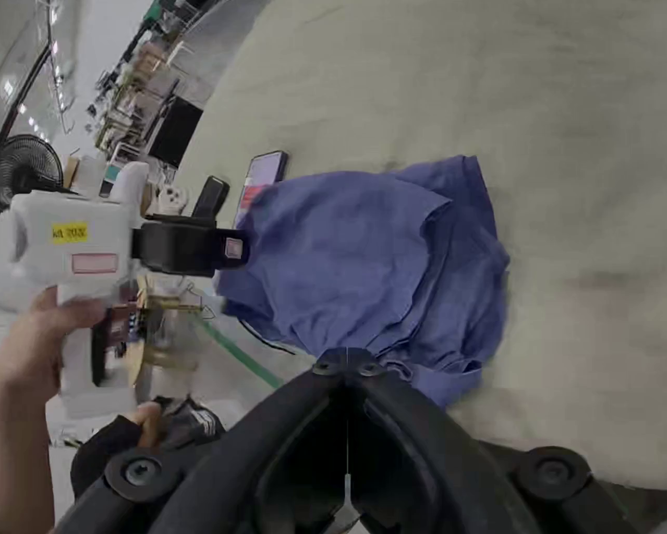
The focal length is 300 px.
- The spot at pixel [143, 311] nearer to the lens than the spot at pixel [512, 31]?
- no
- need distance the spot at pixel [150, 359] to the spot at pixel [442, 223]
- about 136.7 cm
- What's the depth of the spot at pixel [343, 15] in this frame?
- about 39.7 cm
